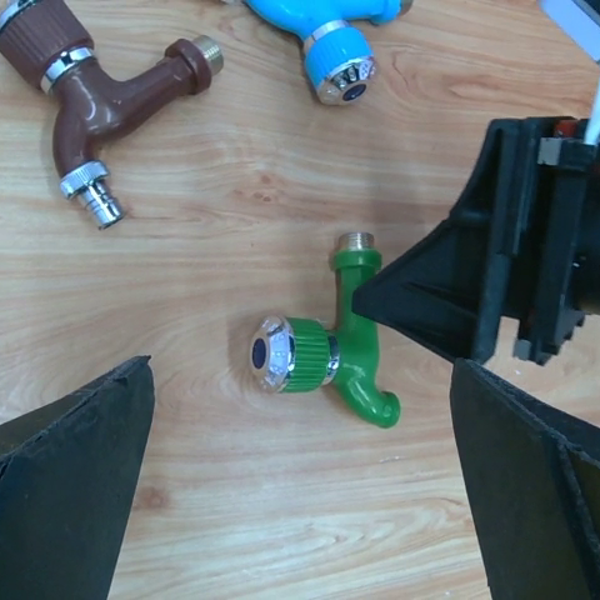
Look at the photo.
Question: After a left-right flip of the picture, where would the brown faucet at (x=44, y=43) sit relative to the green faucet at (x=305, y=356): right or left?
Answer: right

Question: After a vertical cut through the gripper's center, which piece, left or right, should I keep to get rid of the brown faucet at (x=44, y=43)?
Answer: right

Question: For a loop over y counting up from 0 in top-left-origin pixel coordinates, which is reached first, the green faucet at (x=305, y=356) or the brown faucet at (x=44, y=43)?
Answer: the brown faucet

